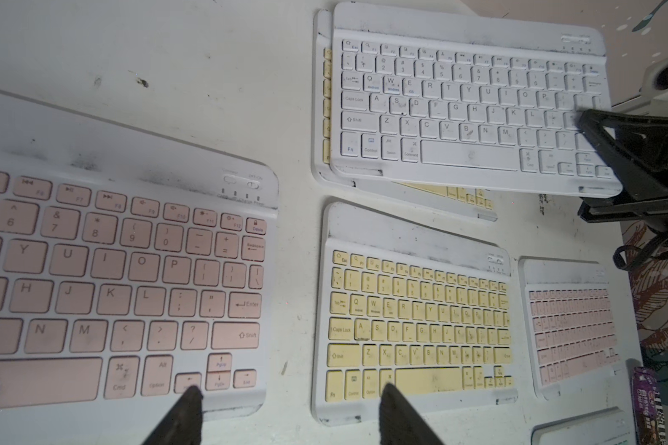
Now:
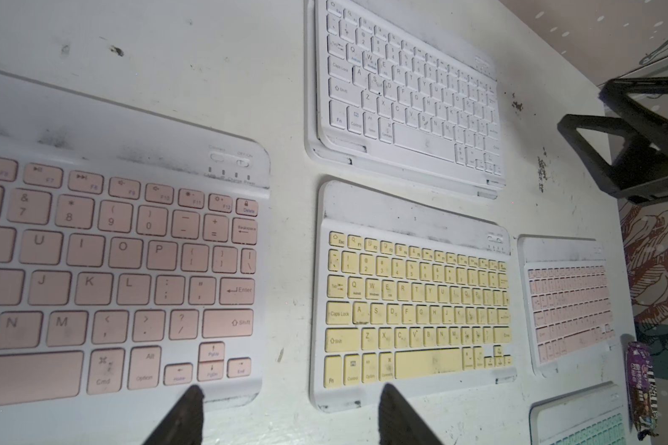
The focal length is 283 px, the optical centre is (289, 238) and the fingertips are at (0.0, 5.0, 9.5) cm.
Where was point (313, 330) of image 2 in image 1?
[316, 344]
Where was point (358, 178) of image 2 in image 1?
[362, 200]
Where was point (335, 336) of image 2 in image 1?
[336, 352]
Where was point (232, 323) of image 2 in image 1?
[239, 335]
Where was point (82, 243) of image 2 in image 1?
[105, 257]
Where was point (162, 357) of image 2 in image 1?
[173, 366]
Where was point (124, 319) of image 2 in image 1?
[141, 328]
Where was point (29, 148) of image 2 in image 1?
[63, 171]
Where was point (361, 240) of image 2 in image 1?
[363, 259]
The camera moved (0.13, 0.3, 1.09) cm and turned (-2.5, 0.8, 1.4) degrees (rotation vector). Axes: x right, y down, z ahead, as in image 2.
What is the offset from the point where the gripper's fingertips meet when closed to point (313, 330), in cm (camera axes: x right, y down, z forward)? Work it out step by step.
In image 1: (316, 344)
Lens distortion: small
Corrected for the turn = (316, 344) rotated by (2.5, -0.8, -1.4) degrees = (314, 329)
Parallax in x = 314 - 313 = 1 px, too small to triangulate
Estimated depth: about 19.1 cm
Right of the camera: about 1.6 cm
Down from the camera: about 5.8 cm
Offset = (right, down, depth) - fingertips = (1.6, 5.8, 19.1) - (0.0, 5.0, 9.5) = (1.6, 0.8, 9.6) cm
Between the fingers? no
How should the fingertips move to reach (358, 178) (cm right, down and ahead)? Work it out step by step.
In image 1: (362, 200)
Lens distortion: small
Corrected for the turn = (362, 200) rotated by (2.5, -0.8, -1.4) degrees = (357, 186)
Parallax in y = 186 - 178 = 8 px, too small to triangulate
Estimated depth: about 22.7 cm
Right of the camera: about 5.6 cm
Down from the camera: about -4.4 cm
Offset = (right, down, depth) - fingertips = (5.6, -4.4, 22.7) - (0.0, 5.0, 9.5) = (5.6, -9.4, 13.2) cm
Between the fingers? no
